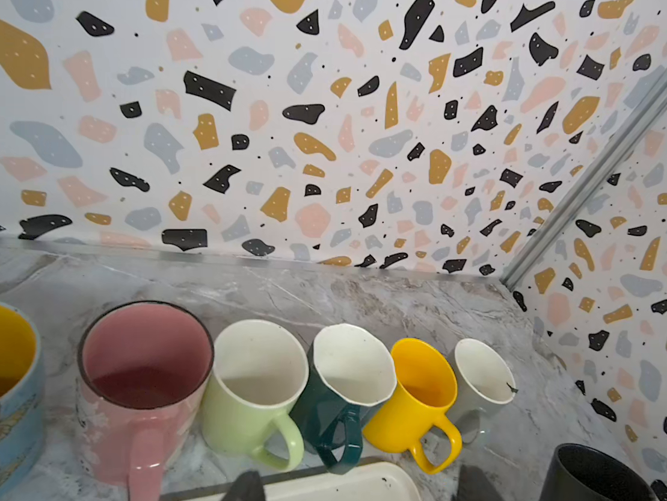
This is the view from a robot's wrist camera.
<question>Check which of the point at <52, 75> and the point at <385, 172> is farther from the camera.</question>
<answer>The point at <385, 172>.</answer>
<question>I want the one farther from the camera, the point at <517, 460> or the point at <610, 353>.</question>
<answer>The point at <610, 353>.</answer>
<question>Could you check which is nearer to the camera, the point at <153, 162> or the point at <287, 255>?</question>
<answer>The point at <153, 162>.</answer>
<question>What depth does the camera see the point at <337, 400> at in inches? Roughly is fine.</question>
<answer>13 inches.</answer>
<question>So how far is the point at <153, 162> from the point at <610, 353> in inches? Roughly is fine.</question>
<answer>31 inches.</answer>
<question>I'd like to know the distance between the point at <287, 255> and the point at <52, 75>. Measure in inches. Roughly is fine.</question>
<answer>14 inches.</answer>
